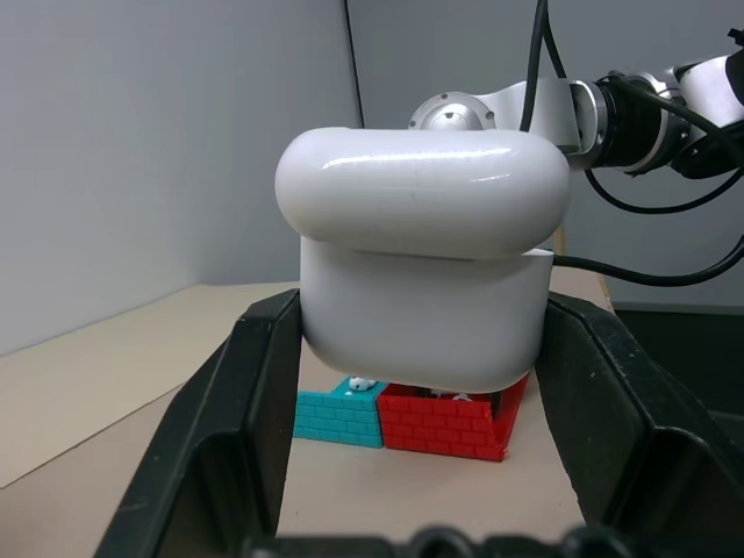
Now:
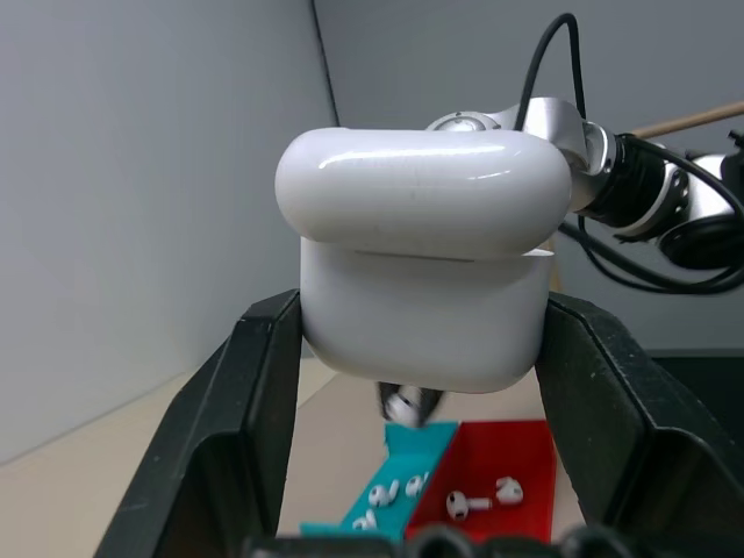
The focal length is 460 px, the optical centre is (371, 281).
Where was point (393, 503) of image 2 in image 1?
[374, 387]
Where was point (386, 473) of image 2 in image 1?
hidden
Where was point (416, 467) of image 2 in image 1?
hidden
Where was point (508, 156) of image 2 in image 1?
on the gripper
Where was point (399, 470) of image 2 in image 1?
hidden
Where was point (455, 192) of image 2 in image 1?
moved
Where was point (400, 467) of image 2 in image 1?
hidden
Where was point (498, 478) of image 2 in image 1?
hidden
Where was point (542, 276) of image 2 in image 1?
on the gripper
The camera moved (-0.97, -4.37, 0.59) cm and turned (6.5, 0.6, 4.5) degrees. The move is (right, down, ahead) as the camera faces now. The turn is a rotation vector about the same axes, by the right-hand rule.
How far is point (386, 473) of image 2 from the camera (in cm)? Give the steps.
Match in image 1: hidden, so can't triangulate
Estimated depth ≈ 38.3 cm
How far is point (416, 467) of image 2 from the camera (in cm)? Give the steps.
Match in image 1: hidden, so can't triangulate
Estimated depth ≈ 38.3 cm
